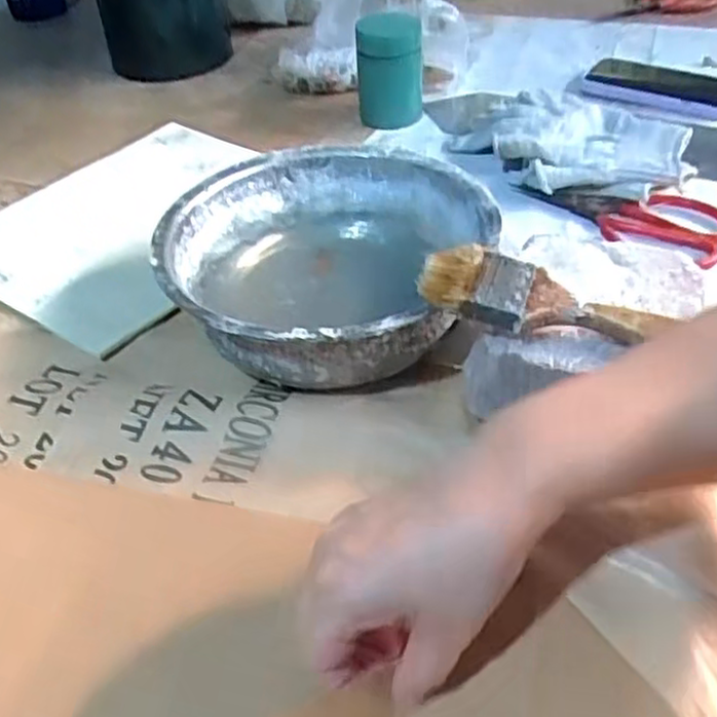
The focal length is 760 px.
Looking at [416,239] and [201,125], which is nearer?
[416,239]

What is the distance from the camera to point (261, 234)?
1.882 feet

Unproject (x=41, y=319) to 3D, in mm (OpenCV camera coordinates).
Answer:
(-232, -28, 559)

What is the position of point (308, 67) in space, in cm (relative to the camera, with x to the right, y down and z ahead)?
(-5.4, -31.8, 83.3)

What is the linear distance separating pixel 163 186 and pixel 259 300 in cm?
26.3

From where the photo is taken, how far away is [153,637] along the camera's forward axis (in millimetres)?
363

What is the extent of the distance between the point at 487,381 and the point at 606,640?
14.4cm

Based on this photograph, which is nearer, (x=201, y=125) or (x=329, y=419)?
(x=329, y=419)

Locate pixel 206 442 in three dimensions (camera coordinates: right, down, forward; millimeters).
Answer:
(-91, 50, 459)

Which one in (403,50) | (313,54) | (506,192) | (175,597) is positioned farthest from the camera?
(313,54)

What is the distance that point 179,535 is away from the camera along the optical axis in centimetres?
41.1

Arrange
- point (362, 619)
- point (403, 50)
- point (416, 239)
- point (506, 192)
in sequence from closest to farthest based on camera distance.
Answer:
point (362, 619)
point (416, 239)
point (506, 192)
point (403, 50)

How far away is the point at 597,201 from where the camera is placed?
24.68 inches

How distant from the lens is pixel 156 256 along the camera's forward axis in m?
0.48

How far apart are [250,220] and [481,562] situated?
358 millimetres

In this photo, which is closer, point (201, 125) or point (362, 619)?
point (362, 619)

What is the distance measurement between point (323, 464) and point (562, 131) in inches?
16.18

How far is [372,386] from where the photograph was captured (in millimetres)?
478

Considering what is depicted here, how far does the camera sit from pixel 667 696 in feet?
1.08

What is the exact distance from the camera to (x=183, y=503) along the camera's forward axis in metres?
0.43

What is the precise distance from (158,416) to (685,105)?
606mm

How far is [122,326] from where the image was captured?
21.52 inches

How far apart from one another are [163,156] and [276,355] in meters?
0.40
